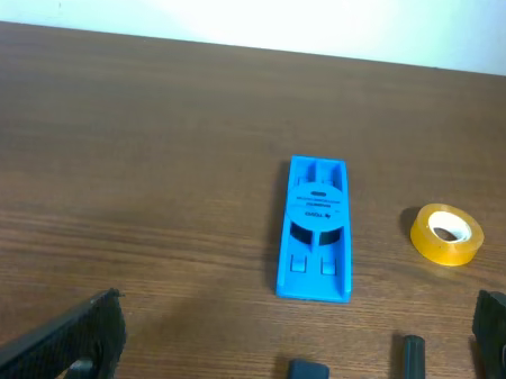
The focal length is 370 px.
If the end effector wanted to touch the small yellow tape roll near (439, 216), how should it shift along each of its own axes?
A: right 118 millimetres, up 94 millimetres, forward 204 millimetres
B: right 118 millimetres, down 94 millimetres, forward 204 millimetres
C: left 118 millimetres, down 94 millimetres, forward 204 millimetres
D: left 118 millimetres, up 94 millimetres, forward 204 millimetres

B: right 118 millimetres, down 94 millimetres, forward 204 millimetres

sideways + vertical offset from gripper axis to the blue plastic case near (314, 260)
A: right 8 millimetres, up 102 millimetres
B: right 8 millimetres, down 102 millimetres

B: right 8 millimetres, down 102 millimetres

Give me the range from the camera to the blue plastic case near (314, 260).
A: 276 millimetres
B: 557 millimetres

A: 276 millimetres

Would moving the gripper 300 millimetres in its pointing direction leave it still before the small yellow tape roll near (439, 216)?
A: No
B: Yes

A: No

